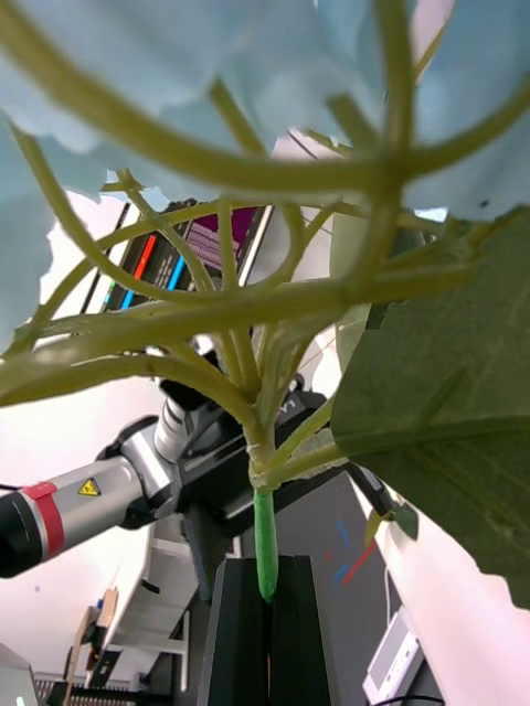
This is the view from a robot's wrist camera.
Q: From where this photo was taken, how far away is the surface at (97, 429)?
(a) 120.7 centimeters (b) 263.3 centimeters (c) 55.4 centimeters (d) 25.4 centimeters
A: (b)
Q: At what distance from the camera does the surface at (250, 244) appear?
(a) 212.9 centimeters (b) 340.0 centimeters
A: (a)
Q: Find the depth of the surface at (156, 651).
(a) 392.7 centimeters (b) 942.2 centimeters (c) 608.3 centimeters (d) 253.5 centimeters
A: (a)
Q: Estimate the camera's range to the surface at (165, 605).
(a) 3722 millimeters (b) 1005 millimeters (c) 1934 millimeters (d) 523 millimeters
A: (a)
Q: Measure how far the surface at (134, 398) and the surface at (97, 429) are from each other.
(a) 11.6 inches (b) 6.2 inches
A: (a)
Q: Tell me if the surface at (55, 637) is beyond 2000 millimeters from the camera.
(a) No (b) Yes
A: (b)
